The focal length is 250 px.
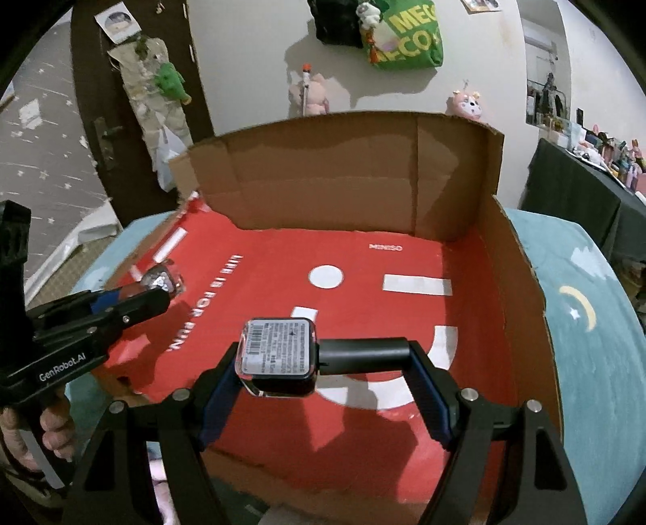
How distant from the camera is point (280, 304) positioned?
8.77 inches

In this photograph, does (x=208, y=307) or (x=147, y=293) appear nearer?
(x=147, y=293)

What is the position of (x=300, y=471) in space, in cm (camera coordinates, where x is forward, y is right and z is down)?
(11.5, -1.4, 11.4)

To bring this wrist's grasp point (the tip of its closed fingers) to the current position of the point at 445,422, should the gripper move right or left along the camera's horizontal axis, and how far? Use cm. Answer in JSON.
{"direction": "right", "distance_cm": 3.8}

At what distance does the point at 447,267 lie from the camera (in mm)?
227

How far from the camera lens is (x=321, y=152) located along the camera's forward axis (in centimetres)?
23.0

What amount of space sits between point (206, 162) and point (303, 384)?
0.973ft

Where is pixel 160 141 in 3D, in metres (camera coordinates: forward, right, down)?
(0.830, -0.762, -0.649)

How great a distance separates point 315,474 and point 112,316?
5.93 inches

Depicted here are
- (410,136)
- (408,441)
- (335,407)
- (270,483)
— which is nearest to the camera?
(270,483)

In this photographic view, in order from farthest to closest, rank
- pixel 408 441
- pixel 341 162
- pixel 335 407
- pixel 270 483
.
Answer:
pixel 341 162 → pixel 335 407 → pixel 408 441 → pixel 270 483

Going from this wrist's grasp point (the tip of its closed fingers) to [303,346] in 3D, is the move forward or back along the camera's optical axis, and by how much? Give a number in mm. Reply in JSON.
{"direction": "back", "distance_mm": 29}

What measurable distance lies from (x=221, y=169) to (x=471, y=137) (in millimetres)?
284

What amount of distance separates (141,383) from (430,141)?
0.34 meters

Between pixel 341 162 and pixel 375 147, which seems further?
pixel 341 162

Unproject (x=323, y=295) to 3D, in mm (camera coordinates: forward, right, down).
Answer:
(225, -1, 14)

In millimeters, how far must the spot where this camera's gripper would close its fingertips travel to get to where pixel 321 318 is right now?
77

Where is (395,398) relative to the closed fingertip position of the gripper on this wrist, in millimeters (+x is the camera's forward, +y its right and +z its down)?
(19, 47, 43)

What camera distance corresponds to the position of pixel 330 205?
0.896 ft

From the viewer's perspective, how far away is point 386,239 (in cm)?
27.0

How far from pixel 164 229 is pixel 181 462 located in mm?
284

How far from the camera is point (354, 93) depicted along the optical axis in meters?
0.92

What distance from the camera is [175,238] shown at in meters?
0.27

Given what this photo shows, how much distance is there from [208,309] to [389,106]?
1181mm

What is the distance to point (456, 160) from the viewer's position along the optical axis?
192mm

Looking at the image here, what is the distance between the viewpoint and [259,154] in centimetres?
24.7

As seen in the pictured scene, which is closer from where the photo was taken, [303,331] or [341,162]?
[303,331]
